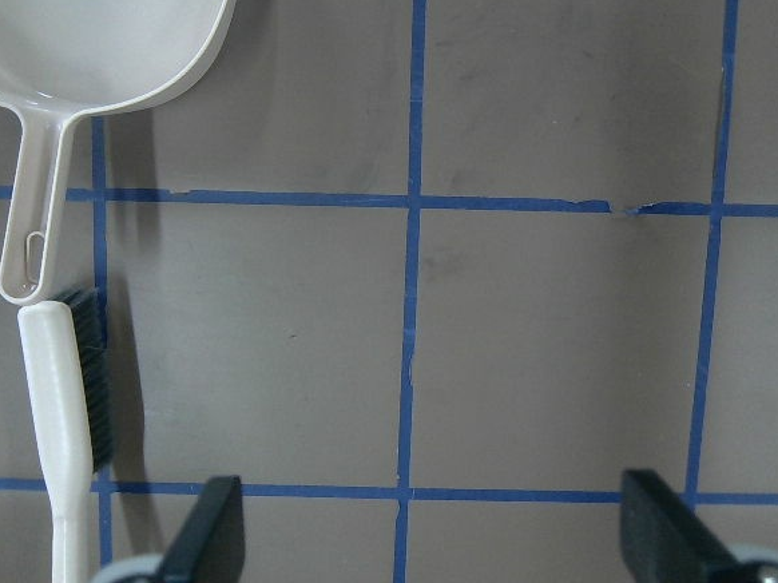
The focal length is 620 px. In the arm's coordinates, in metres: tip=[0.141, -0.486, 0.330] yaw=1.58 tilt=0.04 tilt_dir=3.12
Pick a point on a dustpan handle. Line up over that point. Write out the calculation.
Dustpan handle: at (24, 281)
Where the gripper would land: (399, 314)
Offset right in the picture ≈ -0.267 m
Offset up in the picture ≈ 0.034 m
Picture right, in the arm's axes = (cos(yaw), sin(yaw)) = (cos(1.58), sin(1.58)) = (-0.009, 1.000)
Picture up, in the arm's axes = (-sin(yaw), cos(yaw)) = (-1.000, -0.009)
Move = offset right × picture right + offset up × picture up = -0.267 × (-0.009, 1.000) + 0.034 × (-1.000, -0.009) = (-0.032, -0.267) m
New position = tip + move = (0.141, -0.486) + (-0.032, -0.267) = (0.109, -0.753) m
Length of the move = √((-0.032)² + (-0.267)²) = 0.269 m
Already lined up (within 0.02 m)? 0.269 ≥ 0.02, so no
